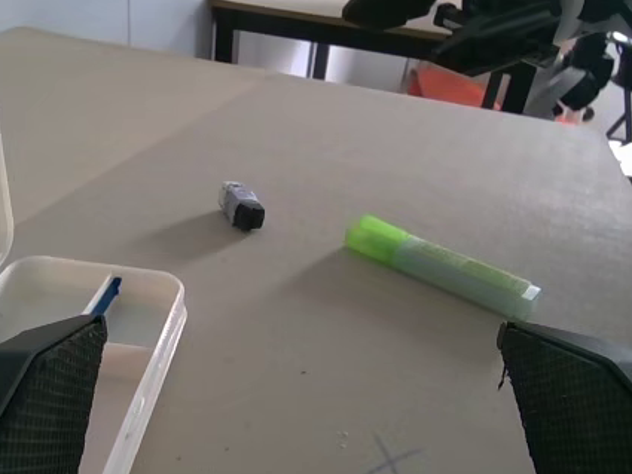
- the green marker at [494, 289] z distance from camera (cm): 30
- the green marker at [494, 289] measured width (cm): 2
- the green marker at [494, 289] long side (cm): 11
